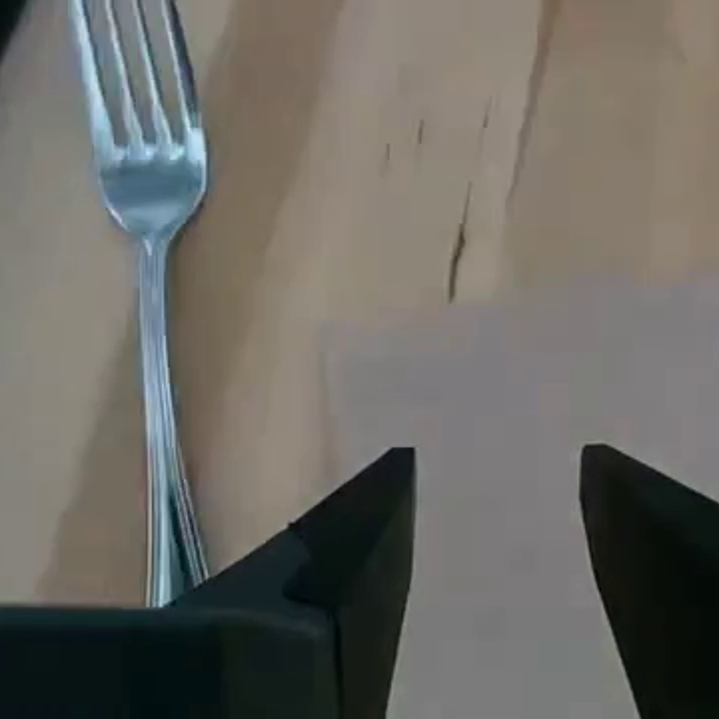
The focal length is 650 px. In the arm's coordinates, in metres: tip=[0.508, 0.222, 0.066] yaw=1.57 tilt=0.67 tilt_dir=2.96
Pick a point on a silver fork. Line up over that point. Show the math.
Silver fork: at (150, 168)
Where the gripper would land: (457, 509)
Offset right in the image ≈ -0.081 m
Offset up in the image ≈ 0.085 m
Image right, in the arm's axes = (cos(yaw), sin(yaw)) = (cos(1.57), sin(1.57)) = (0.001, 1.000)
Image up, in the arm's axes = (-sin(yaw), cos(yaw)) = (-1.000, 0.001)
Move = offset right × image right + offset up × image up = -0.081 × (0.001, 1.000) + 0.085 × (-1.000, 0.001) = (-0.085, -0.081) m
New position = tip + move = (0.508, 0.222) + (-0.085, -0.081) = (0.423, 0.141) m
Length of the move = √((-0.085)² + (-0.081)²) = 0.117 m
Lined up before the move (within 0.02 m)? 0.117 ≥ 0.02, so no
